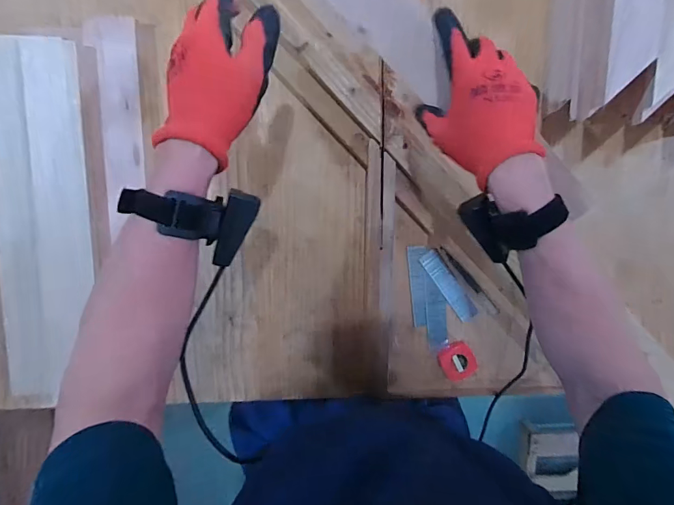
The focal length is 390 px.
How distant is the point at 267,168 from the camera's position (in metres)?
0.530

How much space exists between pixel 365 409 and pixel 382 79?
0.452 metres

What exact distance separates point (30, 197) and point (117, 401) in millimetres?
350

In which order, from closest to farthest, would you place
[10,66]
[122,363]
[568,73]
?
[122,363] < [568,73] < [10,66]

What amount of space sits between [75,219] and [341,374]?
0.391 metres

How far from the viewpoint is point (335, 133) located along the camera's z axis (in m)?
0.513

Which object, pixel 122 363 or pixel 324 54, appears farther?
pixel 324 54

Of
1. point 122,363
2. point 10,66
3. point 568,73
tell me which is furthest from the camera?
point 10,66

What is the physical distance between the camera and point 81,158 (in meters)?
0.510

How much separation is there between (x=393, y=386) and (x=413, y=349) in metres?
0.059

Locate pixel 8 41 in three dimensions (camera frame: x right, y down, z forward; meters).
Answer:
(-0.376, -0.244, 0.497)

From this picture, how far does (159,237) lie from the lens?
0.325 meters

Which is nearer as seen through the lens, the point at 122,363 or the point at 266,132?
the point at 122,363

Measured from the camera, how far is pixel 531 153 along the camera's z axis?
32.0 cm

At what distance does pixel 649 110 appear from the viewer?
38.4cm

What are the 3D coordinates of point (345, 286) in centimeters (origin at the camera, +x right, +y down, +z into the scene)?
(1.5, 4.7, 54.4)

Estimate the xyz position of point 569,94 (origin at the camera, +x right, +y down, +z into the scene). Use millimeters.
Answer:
(284, -193, 441)

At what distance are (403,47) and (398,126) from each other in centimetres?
10.5

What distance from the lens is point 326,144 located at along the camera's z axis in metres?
0.519

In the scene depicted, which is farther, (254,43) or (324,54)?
(324,54)

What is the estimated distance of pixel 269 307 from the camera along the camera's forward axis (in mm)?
550

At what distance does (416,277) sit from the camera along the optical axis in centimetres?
54.0

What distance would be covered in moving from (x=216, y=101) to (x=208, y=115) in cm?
1.4
